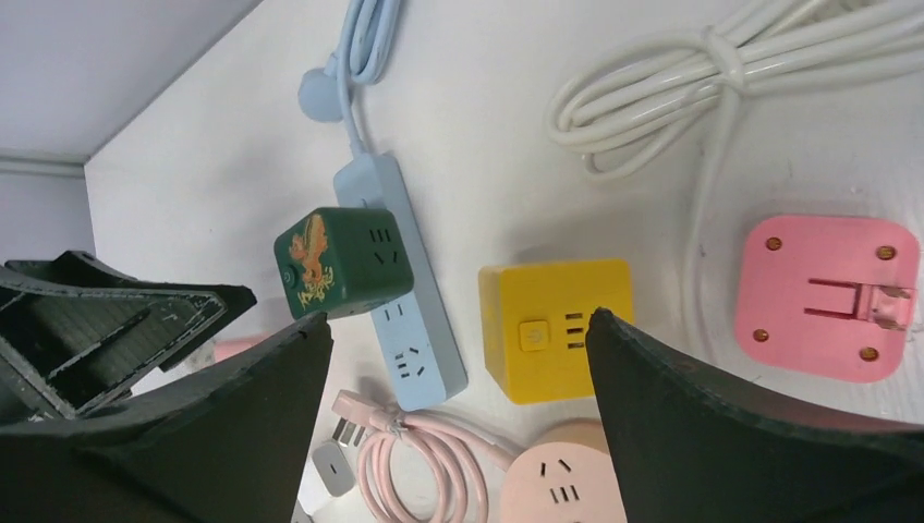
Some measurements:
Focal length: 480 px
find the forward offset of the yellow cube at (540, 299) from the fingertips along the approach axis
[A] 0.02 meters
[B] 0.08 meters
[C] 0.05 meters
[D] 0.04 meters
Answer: D
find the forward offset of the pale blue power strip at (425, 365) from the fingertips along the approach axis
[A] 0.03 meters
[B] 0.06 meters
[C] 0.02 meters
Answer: B
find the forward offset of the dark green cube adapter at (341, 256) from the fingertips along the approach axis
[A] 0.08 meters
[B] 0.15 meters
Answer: A
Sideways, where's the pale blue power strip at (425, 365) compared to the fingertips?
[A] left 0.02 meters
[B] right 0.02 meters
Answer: A
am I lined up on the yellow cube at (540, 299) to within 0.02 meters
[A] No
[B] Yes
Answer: A
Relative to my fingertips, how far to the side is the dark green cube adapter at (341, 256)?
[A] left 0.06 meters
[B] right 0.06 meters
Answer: A
